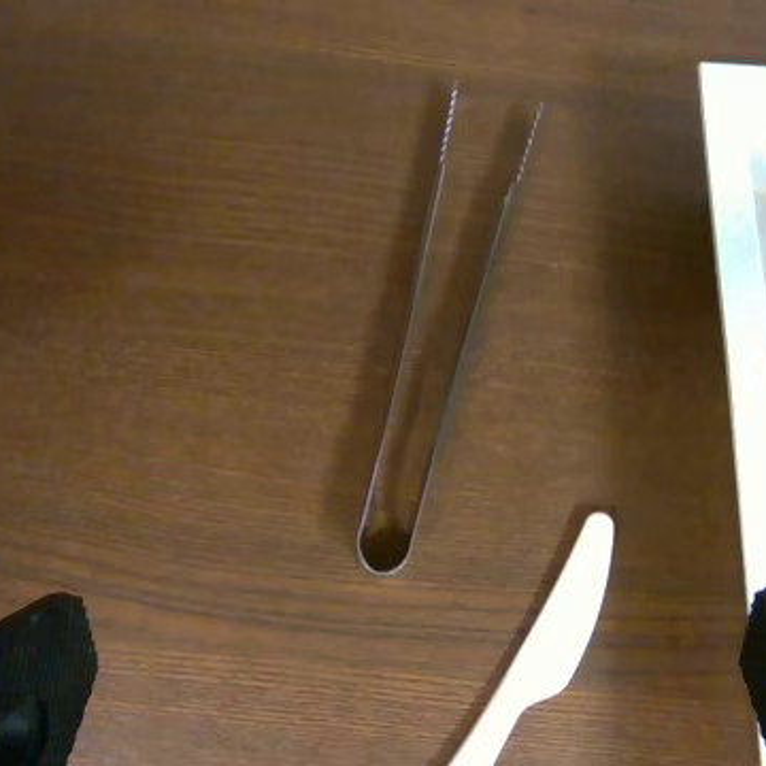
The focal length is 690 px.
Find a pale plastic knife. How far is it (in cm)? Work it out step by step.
Position in the image: (545, 660)
Edge pixels: (527, 638), (575, 665)
Span in the image = sqrt((575 - 527)**2 + (665 - 638)**2) = 55 px
True span ~ 2.2 cm
Depth = focal length * true span / span in the image = 690 * 2.2 / 55 = 27.6 cm
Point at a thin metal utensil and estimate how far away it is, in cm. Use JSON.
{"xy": [375, 564], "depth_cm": 28.3}
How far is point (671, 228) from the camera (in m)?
0.328
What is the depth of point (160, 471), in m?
0.290
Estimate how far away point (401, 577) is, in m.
0.282
